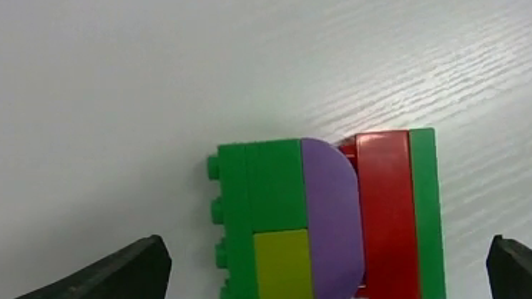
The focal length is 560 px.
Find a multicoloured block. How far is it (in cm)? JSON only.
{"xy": [328, 223], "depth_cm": 19.6}
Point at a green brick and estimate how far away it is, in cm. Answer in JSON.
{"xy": [424, 159], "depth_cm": 19.9}
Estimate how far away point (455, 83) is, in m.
0.230
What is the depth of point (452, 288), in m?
0.232
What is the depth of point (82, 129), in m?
0.217
